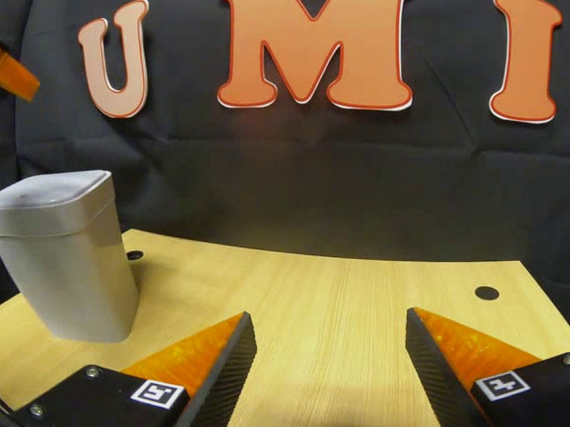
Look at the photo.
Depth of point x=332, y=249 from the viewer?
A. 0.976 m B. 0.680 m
B. 0.680 m
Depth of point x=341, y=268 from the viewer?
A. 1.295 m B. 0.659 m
B. 0.659 m
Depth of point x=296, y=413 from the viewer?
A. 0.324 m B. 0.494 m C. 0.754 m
A. 0.324 m
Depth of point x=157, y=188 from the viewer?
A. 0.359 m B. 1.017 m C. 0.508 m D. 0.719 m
D. 0.719 m
